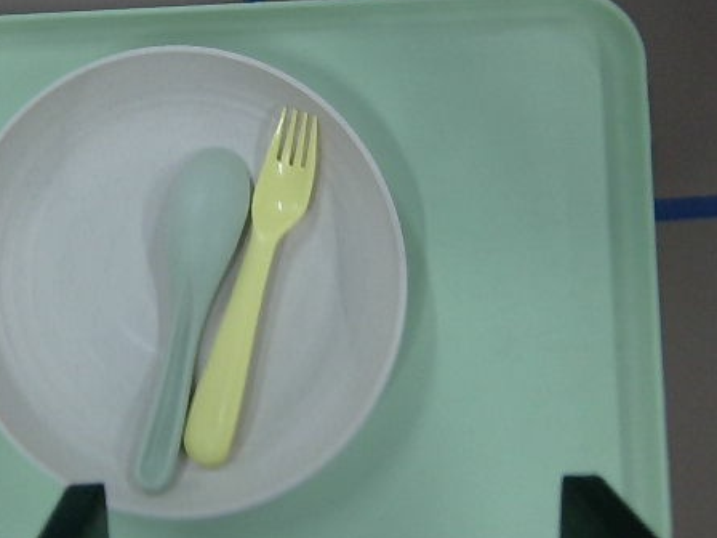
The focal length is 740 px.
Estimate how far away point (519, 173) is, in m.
0.34
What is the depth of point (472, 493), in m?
0.33
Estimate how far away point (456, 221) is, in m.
0.34
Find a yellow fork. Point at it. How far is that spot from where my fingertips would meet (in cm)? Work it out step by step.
Where the fingertips would meet: pixel (329, 496), depth ≈ 16.0 cm
Yellow fork: pixel (282, 189), depth ≈ 33.4 cm
Forward = object depth - fingertip depth = 33.4 - 16.0 = 17.4 cm
Right of the fingertips ≈ -0.8 cm
Down from the fingertips ≈ -7.5 cm
Total distance = √(forward² + right² + down²) = √(17.4² + (-0.8)² + (-7.5)²) = 19.0 cm
